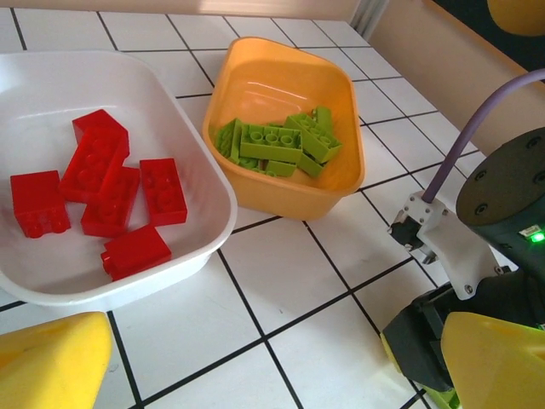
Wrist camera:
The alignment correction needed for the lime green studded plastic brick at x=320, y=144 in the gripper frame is 0.050 m right and 0.029 m down.
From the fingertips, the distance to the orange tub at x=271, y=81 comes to 0.429 m.
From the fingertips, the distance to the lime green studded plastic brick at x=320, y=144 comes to 0.290 m.
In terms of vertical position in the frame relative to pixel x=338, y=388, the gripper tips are further up.
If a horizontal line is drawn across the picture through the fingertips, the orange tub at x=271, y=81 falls above it.
